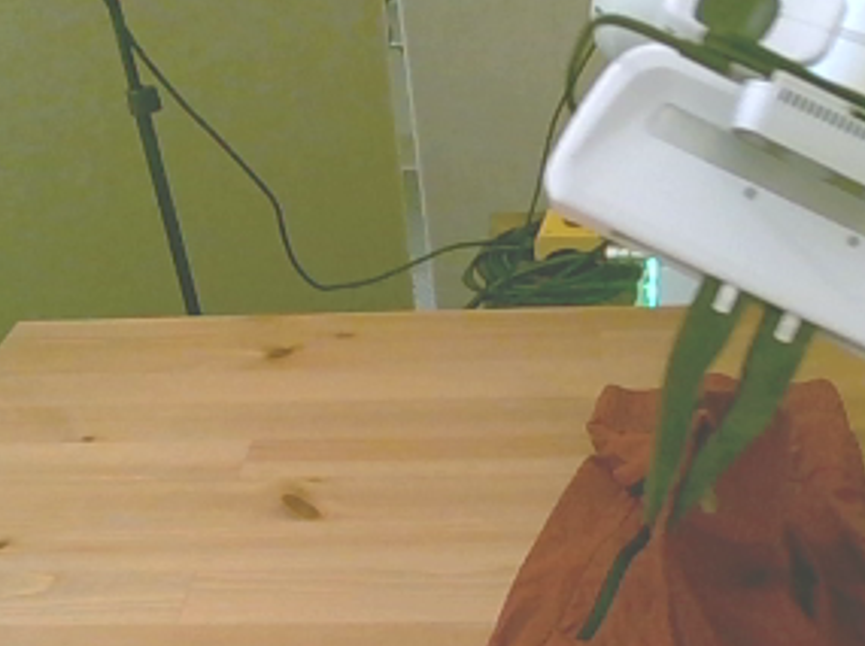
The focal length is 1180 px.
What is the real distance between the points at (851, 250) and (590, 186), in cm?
10.8
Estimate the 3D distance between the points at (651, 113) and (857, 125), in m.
0.08
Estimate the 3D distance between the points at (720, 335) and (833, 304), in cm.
4.6
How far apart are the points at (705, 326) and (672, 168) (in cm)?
6.5
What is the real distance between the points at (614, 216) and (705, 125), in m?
0.05
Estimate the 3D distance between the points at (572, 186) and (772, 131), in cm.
8.3
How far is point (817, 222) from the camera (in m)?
0.48
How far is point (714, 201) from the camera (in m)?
0.48
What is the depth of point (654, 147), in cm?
47.7
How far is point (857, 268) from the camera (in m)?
0.47
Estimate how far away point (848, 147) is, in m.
0.46
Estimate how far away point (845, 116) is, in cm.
46.5
